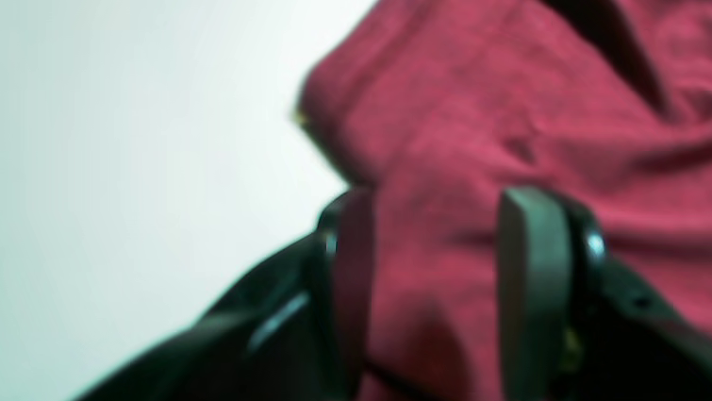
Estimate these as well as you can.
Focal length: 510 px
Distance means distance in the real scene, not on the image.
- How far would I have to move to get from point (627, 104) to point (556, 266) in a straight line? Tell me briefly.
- It's about 11.5 centimeters.
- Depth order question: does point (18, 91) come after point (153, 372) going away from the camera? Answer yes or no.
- Yes
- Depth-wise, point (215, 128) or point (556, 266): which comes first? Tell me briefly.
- Should be point (556, 266).
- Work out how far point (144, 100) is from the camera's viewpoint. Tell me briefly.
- Estimated at 19.2 centimeters.
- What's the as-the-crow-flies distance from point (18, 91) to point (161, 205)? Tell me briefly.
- Best guess: 6.9 centimeters.
